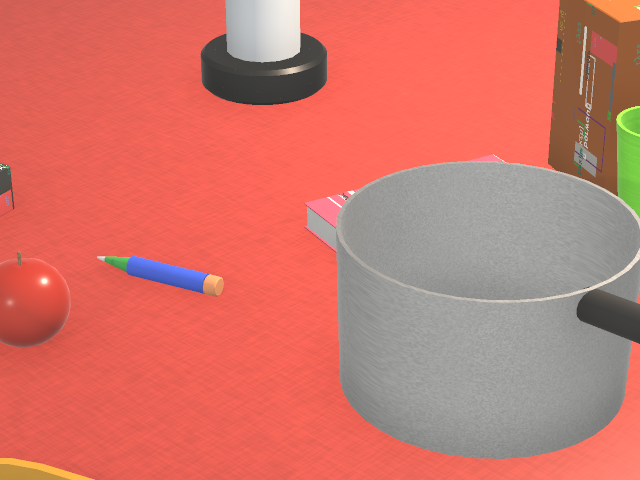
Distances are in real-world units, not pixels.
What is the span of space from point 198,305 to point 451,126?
389mm

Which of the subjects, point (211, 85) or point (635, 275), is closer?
point (635, 275)

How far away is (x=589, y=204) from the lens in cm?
109.0

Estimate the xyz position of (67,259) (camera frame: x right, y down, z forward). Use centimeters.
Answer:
(-19.6, 1.5, 123.1)

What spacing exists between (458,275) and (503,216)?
2.24 inches

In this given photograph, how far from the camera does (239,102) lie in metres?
1.505

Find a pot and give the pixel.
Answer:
(479, 347)

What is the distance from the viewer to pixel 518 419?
0.984 meters

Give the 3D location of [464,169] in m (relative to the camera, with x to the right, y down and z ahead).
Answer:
(0.102, -0.050, 1.117)

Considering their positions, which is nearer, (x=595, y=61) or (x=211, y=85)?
(x=595, y=61)

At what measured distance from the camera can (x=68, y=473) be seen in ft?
3.119

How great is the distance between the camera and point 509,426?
0.985 meters

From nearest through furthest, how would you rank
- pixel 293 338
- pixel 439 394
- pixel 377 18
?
pixel 439 394 → pixel 293 338 → pixel 377 18

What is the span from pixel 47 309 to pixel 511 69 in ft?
2.165

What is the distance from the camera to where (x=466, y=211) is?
1132 millimetres

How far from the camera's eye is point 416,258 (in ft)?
3.733

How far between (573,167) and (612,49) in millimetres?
130

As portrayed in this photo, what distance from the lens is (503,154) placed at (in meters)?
1.403
